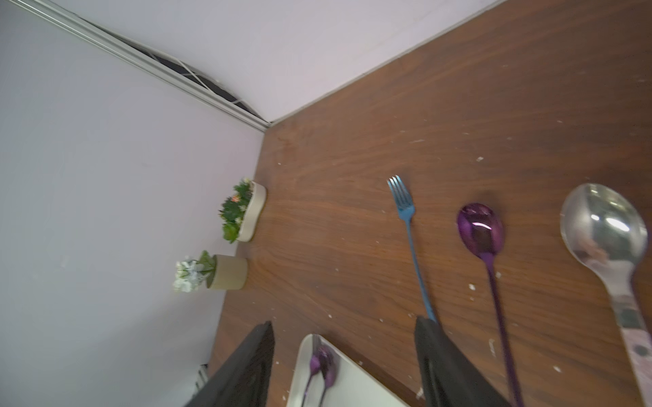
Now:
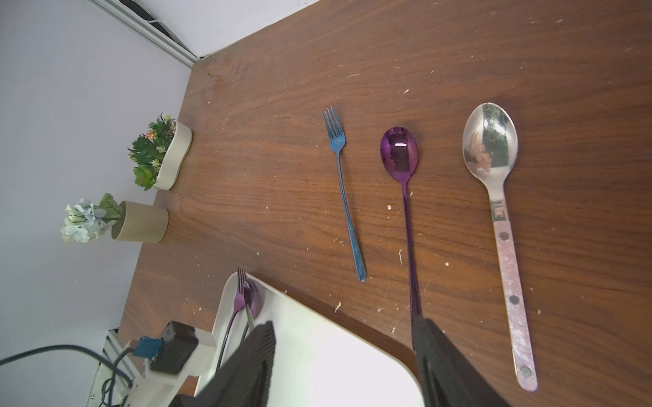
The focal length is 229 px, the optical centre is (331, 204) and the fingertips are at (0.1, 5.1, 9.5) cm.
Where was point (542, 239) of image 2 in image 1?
out of view
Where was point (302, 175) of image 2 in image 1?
[370, 240]
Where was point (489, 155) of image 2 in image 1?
[604, 247]
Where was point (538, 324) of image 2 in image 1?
out of view
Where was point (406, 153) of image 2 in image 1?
[490, 234]
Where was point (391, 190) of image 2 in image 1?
[472, 267]
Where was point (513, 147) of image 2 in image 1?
[637, 239]
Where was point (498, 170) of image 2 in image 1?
[619, 264]
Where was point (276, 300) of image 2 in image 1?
[351, 371]
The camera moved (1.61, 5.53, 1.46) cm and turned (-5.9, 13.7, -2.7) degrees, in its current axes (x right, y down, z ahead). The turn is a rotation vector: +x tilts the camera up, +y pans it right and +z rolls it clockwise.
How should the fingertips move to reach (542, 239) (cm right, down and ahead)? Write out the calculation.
Same point in image 1: out of view, so can't triangulate
Depth ≈ 17.8 cm
Right of the camera = (x - centre x) * depth / focal length = (542 - 331) * 17.8 / 229 = 16.4 cm
Down from the camera = (y - centre y) * depth / focal length = (239 - 204) * 17.8 / 229 = 2.7 cm
Offset = (right, down, depth) - fingertips = (16.4, 2.7, 17.8) - (0.1, 5.1, 9.5) = (16.3, -2.4, 8.3) cm
Between the fingers? no
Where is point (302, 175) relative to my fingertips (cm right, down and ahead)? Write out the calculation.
Same point in image 1: (370, 240)
Lens distortion: small, but non-square pixels can throw off triangulation
Depth ≈ 33.6 cm
Right of the camera ≈ -4.3 cm
Down from the camera ≈ -3.9 cm
Offset = (right, down, depth) - fingertips = (-4.3, -3.9, 33.6) - (0.1, 5.1, 9.5) = (-4.4, -9.0, 24.1) cm
Between the fingers? no
